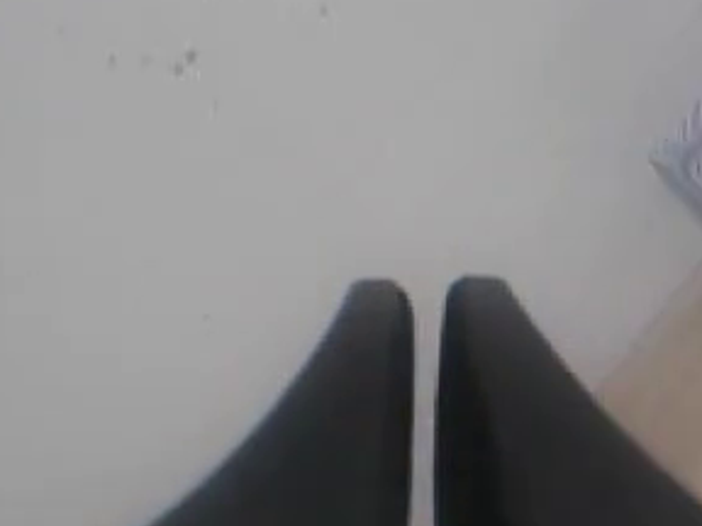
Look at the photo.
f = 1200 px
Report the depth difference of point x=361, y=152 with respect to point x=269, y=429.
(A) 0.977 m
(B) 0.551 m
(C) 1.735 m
B
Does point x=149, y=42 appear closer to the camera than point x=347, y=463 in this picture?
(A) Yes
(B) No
B
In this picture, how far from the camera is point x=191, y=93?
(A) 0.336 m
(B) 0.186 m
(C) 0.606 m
C
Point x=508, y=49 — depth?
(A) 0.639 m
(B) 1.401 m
A
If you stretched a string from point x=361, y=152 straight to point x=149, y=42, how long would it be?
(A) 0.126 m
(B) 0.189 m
A
